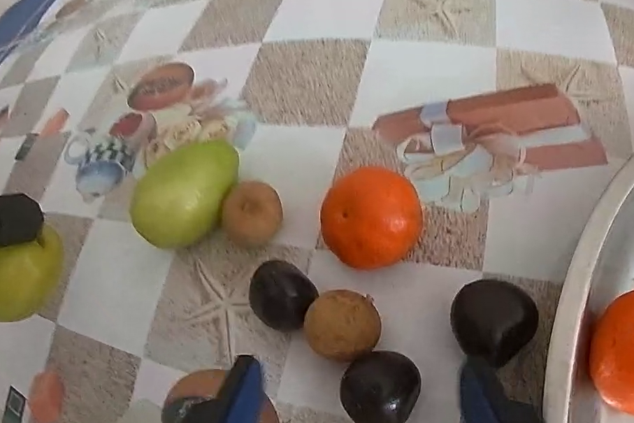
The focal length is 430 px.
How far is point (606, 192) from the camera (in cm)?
12.4
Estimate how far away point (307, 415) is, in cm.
14.7
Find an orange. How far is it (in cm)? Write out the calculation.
Pixel: (372, 211)
Opposite edges: (371, 166), (371, 268)
Apparent size = 268 - 166 = 102 px
True size ≈ 3.5 cm
Distance from the camera = focal length · true size / apparent size = 430 · 3.5 / 102 = 14.8 cm
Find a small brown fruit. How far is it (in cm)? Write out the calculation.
Pixel: (342, 321)
Opposite edges: (307, 342), (375, 308)
Apparent size = √((375 - 307)² + (342 - 308)²) = 76 px
True size ≈ 2.5 cm
Distance from the camera = focal length · true size / apparent size = 430 · 2.5 / 76 = 14.1 cm
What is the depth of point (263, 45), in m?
0.23
